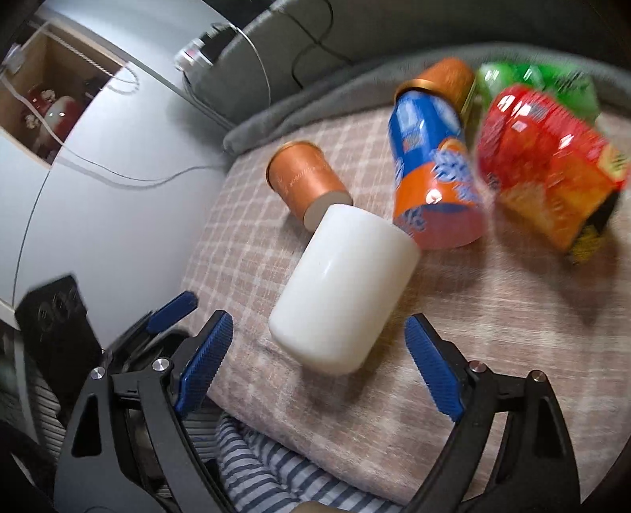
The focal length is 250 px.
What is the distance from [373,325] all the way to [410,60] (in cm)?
29.9

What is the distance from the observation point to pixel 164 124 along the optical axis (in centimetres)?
43.0

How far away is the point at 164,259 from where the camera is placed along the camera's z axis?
0.480 metres

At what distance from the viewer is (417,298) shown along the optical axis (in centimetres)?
16.5

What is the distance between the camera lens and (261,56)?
295 millimetres

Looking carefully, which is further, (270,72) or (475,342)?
(270,72)

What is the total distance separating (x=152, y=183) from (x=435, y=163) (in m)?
0.543

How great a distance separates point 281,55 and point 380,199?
29.2 centimetres

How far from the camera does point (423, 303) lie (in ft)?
0.528

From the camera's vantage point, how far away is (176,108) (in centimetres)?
44.0

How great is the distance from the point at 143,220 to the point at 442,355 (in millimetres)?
564

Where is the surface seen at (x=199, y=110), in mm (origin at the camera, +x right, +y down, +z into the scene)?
(-291, -362, 484)

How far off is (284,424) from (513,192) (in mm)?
250

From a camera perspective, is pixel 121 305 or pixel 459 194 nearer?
pixel 459 194

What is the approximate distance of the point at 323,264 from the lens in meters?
0.138

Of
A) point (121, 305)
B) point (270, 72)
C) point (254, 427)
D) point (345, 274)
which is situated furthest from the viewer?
point (121, 305)

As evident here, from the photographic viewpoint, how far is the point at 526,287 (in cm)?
11.5

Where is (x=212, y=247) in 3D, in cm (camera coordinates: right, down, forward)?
(-18.0, -1.5, 40.2)

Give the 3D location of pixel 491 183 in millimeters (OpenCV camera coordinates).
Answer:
(108, -44, 117)

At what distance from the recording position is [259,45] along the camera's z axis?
0.896 ft

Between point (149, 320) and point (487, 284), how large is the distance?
0.913ft

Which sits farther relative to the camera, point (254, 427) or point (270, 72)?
point (270, 72)

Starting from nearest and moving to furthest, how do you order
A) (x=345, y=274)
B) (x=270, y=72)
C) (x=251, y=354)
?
1. (x=345, y=274)
2. (x=251, y=354)
3. (x=270, y=72)
